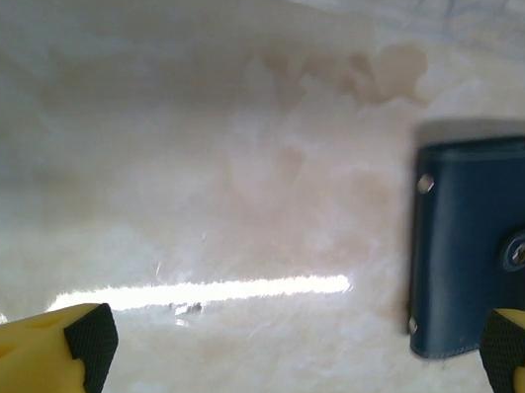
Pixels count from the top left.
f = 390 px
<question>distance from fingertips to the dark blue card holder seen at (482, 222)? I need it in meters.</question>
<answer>about 0.123 meters</answer>
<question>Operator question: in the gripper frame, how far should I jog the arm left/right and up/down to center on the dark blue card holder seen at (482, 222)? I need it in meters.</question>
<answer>0.086 meters to the right; 0.023 meters down</answer>
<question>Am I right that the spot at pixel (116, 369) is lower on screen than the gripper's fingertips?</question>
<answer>yes</answer>
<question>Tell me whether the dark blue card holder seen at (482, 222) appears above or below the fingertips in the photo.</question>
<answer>above</answer>
